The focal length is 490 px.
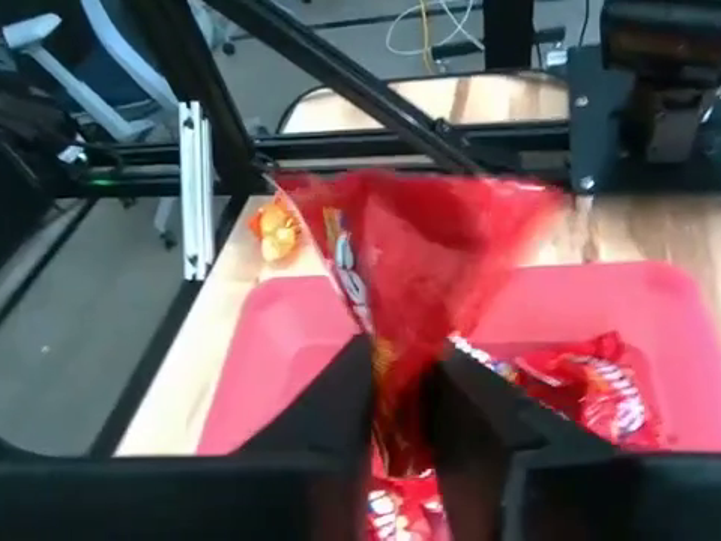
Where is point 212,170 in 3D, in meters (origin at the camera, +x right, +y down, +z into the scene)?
(-0.133, -0.090, 0.435)

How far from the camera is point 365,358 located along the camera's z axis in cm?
9.0

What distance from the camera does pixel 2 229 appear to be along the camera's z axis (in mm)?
1861

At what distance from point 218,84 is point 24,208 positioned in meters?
1.968

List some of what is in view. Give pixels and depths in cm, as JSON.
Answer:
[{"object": "red candy packet", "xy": [425, 251], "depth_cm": 9.2}]

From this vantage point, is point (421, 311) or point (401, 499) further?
point (401, 499)

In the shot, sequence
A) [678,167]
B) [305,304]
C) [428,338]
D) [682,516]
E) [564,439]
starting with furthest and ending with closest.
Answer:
1. [678,167]
2. [305,304]
3. [428,338]
4. [564,439]
5. [682,516]

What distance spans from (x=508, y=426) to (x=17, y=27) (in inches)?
62.28

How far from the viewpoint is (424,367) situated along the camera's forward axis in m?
0.091

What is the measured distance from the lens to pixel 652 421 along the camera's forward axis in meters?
0.261

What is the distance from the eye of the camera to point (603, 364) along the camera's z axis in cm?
27.4

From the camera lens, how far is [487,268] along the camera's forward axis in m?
0.090

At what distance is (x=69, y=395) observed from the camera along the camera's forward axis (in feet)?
4.758

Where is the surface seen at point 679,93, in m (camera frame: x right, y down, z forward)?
(0.210, -0.116, 0.319)

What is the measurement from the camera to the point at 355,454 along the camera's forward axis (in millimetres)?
62

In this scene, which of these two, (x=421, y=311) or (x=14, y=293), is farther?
(x=14, y=293)

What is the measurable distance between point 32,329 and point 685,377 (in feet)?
6.353

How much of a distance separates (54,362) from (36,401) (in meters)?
0.134
